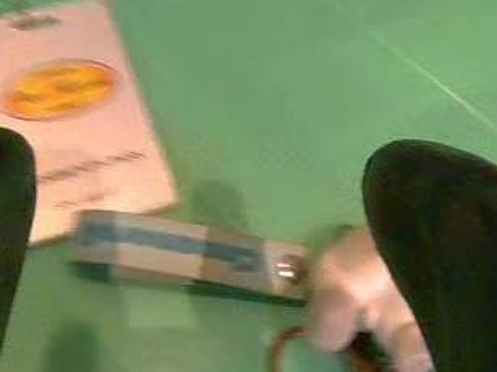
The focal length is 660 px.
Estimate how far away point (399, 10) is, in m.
0.231
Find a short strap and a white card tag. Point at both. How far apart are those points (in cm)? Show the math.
Short strap: at (172, 251), depth ≈ 17.1 cm
White card tag: at (63, 99), depth ≈ 20.4 cm
Difference in the image plane ≈ 5.2 cm
Depth difference = 20.4 - 17.1 = 3.3 cm
Straight-line distance = √(difference in the image plane² + depth difference²) = √(5.2² + 3.3²) = 6.2 cm
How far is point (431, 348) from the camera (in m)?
0.084
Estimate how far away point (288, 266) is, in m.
0.173
